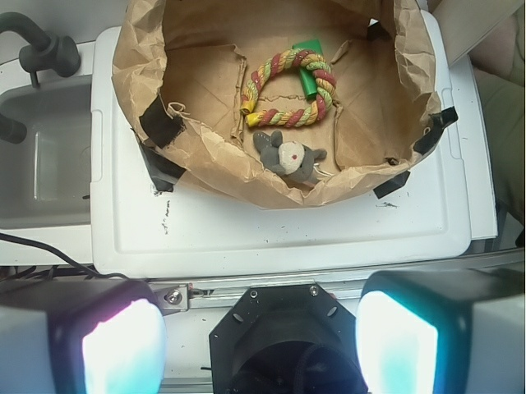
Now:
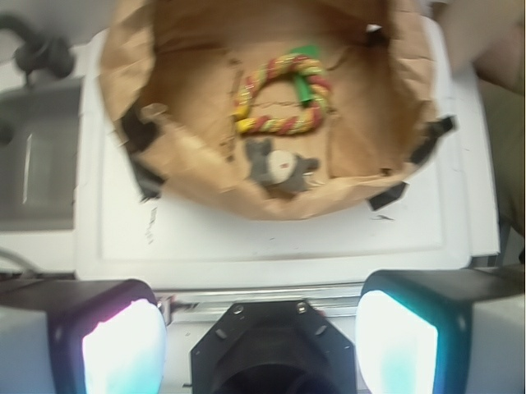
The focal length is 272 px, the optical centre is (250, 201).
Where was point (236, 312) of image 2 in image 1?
[252, 296]
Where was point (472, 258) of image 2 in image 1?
[472, 241]
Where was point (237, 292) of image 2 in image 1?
[252, 278]
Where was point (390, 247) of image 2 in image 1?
[394, 232]
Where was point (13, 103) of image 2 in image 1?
[20, 103]
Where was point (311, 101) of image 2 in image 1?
[316, 94]
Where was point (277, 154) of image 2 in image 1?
[288, 146]
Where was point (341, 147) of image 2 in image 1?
[346, 138]
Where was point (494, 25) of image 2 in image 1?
[489, 18]
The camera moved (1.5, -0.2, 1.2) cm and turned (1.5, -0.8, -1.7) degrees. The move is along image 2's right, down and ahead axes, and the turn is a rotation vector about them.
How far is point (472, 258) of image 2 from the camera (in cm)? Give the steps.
Match in image 1: (472, 241)
Lens distortion: too large to triangulate
Depth by eye ≈ 26.6 cm
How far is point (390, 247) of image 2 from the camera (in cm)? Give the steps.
Match in image 1: (394, 232)
Lens distortion: small
Corrected for the turn = (394, 232) rotated by (-1.5, 0.8, 1.7) degrees = (398, 244)
Parallax in x = 398 - 390 = 8 px, too small to triangulate
Depth by eye ≈ 27.0 cm
